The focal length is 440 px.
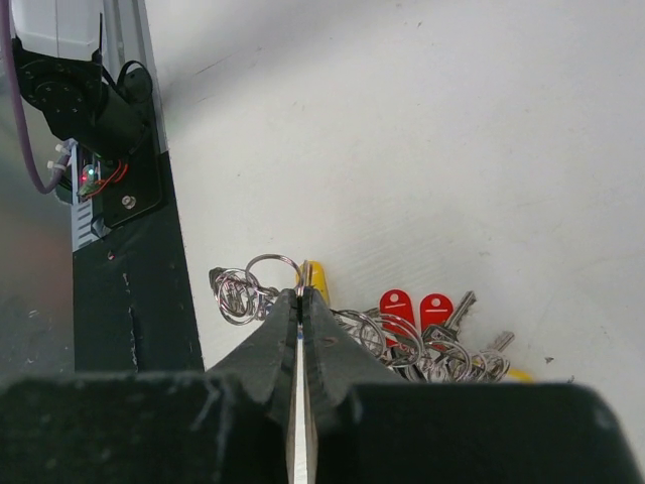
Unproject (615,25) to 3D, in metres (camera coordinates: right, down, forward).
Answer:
(0.223, -0.165, 0.339)

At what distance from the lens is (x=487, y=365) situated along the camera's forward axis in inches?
10.90

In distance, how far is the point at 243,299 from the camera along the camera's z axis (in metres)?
0.349

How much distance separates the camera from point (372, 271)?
32.6 cm

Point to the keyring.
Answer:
(275, 266)

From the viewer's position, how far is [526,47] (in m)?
0.356

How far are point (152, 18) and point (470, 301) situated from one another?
50.8 centimetres

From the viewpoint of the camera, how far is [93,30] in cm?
34.6

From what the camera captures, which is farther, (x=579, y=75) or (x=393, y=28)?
(x=393, y=28)

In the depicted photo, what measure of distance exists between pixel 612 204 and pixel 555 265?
5.5 centimetres

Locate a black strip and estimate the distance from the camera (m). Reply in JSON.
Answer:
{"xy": [134, 304], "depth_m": 0.383}

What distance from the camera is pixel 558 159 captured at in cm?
31.4

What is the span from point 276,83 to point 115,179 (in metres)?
0.192

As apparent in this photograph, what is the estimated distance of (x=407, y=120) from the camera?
1.200 ft

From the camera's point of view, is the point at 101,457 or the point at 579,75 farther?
the point at 579,75

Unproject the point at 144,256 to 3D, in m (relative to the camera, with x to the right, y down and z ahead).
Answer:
(-0.166, 0.014, 0.399)

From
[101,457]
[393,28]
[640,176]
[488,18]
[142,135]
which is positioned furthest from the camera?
[142,135]

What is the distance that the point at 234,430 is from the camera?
0.110 ft

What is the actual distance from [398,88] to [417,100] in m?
0.023
